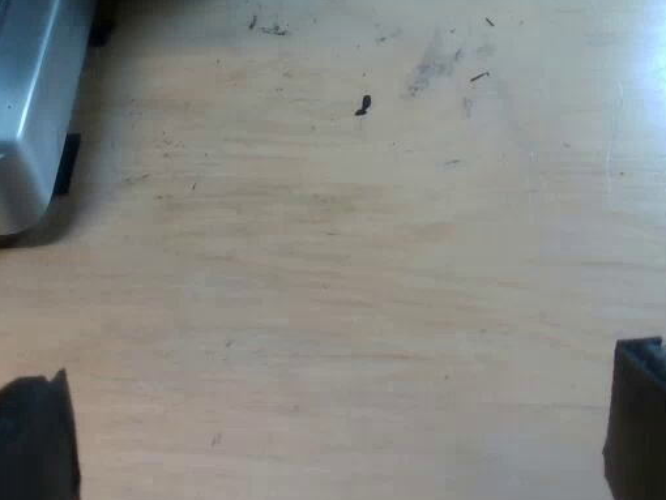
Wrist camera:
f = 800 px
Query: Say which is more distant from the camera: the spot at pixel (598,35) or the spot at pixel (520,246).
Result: the spot at pixel (598,35)
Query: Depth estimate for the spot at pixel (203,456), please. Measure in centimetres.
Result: 29.0 centimeters
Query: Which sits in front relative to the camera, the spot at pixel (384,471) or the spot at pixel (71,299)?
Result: the spot at pixel (384,471)
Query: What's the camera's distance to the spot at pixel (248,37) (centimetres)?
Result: 40.6 centimeters
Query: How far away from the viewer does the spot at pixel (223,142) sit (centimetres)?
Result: 37.0 centimeters
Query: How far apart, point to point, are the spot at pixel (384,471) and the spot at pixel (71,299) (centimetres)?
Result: 14.8 centimeters
